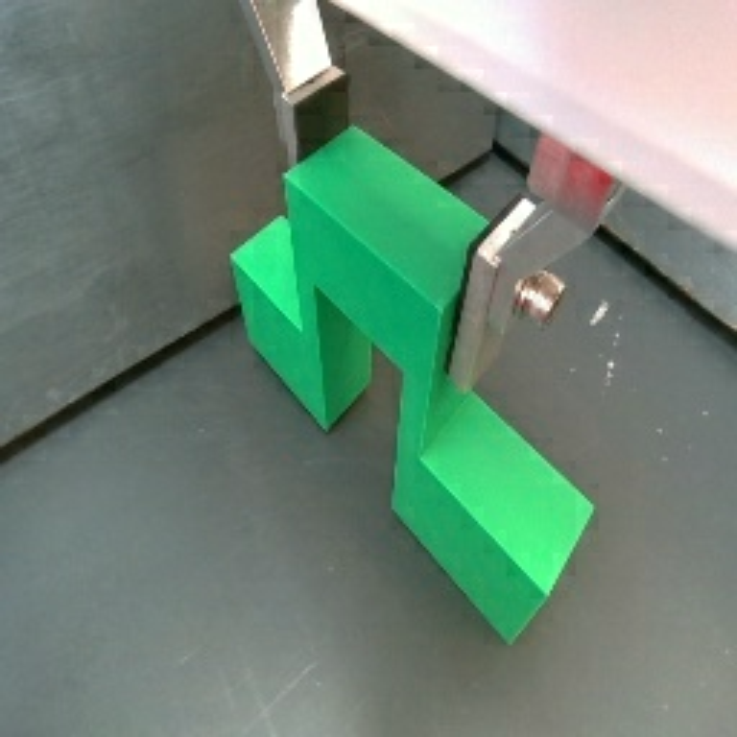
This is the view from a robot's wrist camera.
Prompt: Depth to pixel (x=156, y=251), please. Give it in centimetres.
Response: 22.9

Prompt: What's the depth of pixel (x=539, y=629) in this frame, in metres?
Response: 0.171

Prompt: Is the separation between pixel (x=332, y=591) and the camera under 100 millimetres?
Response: No.

